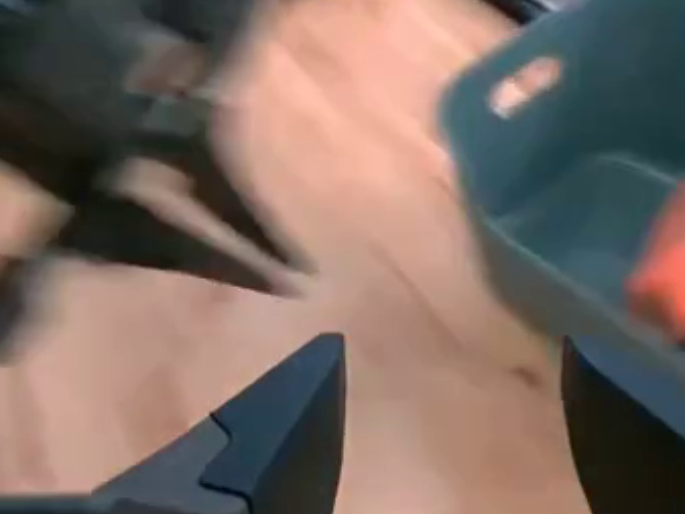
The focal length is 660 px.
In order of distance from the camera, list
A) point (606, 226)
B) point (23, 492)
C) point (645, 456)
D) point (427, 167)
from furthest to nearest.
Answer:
point (427, 167)
point (606, 226)
point (23, 492)
point (645, 456)

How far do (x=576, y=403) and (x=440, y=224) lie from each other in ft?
1.125

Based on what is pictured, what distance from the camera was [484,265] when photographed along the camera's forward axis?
0.387m

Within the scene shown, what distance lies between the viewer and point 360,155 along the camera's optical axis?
19.29 inches

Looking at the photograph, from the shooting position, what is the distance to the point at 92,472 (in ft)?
1.165

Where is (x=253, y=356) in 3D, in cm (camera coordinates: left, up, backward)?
(5.1, -5.8, -38.8)

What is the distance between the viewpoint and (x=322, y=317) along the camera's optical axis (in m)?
0.398

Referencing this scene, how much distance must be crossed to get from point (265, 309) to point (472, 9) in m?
0.366

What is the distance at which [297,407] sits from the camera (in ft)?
0.257

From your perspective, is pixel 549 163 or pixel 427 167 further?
pixel 427 167

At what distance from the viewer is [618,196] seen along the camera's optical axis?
422 mm

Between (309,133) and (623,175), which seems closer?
(623,175)

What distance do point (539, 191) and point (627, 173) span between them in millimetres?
63

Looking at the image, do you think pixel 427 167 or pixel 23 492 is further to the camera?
pixel 427 167

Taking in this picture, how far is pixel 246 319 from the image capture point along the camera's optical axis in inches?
15.94

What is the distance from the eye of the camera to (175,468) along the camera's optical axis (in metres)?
0.065

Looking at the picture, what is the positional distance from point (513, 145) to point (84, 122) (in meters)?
0.255

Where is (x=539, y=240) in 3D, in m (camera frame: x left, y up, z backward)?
(-0.127, 0.010, -0.412)

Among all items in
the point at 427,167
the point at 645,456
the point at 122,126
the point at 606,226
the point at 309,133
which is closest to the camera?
the point at 645,456

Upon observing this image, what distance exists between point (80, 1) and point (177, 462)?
197 mm

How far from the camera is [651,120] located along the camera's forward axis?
16.34 inches

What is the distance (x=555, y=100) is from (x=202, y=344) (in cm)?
26.3

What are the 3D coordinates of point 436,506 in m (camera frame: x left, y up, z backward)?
(-0.045, -0.120, -0.314)
